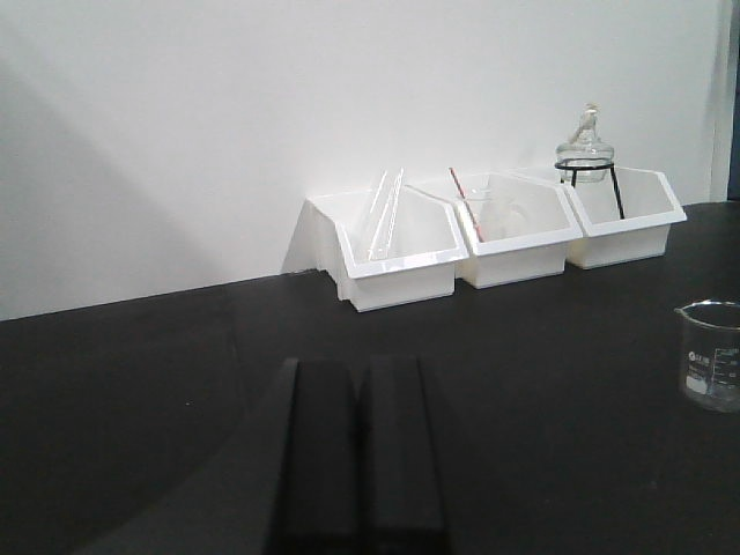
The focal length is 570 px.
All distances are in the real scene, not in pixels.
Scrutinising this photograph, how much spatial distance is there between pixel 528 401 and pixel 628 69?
0.703 meters

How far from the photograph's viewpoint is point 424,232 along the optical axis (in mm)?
761

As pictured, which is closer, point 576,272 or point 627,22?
point 576,272

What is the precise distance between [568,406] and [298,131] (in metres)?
0.531

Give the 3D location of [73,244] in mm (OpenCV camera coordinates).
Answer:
(-384, -11, 777)

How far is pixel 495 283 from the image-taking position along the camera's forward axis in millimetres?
736

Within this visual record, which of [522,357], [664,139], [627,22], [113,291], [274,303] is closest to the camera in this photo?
[522,357]

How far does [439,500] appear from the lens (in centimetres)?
7.4

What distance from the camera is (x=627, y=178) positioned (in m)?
0.840

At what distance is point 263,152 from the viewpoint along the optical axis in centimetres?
81.6

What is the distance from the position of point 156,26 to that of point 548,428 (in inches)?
26.01

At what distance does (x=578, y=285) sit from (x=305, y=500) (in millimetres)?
699

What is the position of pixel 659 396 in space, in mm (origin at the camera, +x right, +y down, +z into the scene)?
(246, 117, 469)

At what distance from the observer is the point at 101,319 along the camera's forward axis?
2.439ft

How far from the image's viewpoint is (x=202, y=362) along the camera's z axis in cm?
60.1

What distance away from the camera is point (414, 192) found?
0.814m

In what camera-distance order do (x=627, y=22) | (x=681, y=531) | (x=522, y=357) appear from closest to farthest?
(x=681, y=531) → (x=522, y=357) → (x=627, y=22)

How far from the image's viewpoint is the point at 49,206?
0.758 meters

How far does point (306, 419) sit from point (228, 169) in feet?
2.460

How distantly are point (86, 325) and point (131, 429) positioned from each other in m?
0.290

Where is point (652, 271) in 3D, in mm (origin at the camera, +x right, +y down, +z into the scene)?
(380, 24, 740)

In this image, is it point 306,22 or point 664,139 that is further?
point 664,139

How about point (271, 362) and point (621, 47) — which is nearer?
point (271, 362)
